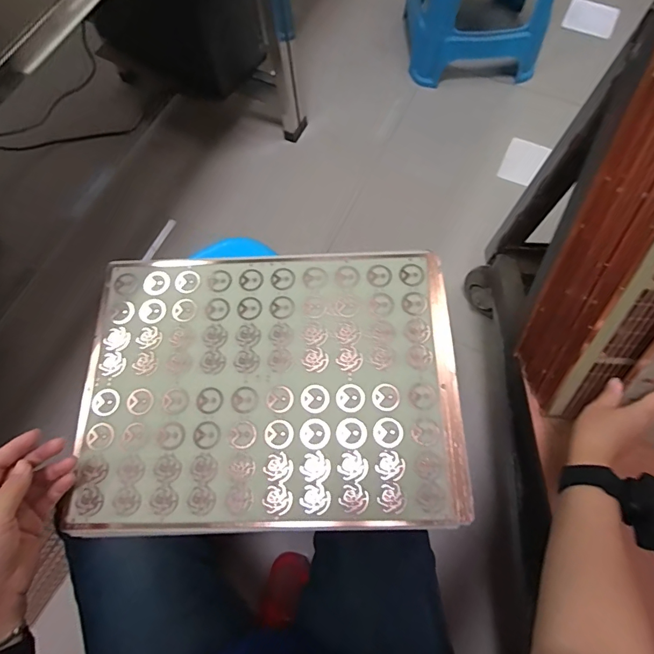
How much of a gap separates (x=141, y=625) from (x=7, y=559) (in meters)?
0.168

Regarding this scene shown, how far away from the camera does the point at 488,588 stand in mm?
796

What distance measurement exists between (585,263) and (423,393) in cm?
25.2

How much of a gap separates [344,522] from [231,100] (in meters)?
1.079

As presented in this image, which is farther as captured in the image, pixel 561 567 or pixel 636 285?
pixel 636 285

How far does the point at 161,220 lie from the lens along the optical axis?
1.175 m

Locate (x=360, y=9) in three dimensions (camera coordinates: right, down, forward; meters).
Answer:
(0.103, -0.985, 1.305)

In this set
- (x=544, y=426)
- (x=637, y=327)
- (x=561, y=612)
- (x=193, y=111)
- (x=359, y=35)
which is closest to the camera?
(x=561, y=612)

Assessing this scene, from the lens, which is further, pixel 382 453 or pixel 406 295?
pixel 406 295

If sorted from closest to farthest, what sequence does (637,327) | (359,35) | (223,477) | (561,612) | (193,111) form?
(561,612) → (223,477) → (637,327) → (193,111) → (359,35)

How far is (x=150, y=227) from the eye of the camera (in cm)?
116.6

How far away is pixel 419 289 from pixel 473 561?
0.637 meters

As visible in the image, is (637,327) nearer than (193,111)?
Yes

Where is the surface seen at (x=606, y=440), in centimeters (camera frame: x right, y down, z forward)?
(31.0, 12.5, 46.5)

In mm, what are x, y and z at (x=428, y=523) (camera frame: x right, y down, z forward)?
(101, 196, 419)

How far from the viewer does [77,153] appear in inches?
50.16

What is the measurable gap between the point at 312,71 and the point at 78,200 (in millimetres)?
755

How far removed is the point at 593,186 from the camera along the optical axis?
0.472m

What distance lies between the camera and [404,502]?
42.7cm

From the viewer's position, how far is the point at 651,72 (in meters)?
0.385

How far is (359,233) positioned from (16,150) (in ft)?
3.175

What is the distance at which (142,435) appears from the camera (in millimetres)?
461

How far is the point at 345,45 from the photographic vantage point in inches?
50.23
